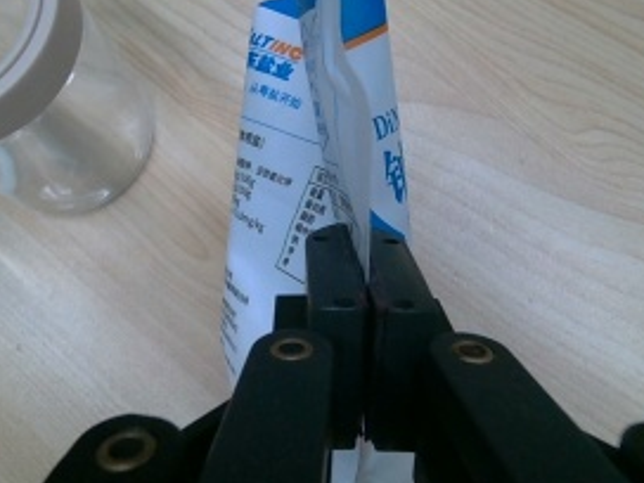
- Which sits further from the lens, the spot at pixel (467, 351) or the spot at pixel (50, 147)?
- The spot at pixel (50, 147).
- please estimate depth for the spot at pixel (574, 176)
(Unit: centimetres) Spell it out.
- Twenty-three centimetres.
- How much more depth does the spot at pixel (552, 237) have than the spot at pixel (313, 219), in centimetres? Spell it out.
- Eleven centimetres.
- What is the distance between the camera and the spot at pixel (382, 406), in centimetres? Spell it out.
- Eight centimetres.
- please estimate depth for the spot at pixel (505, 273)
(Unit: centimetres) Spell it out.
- Twenty-two centimetres.
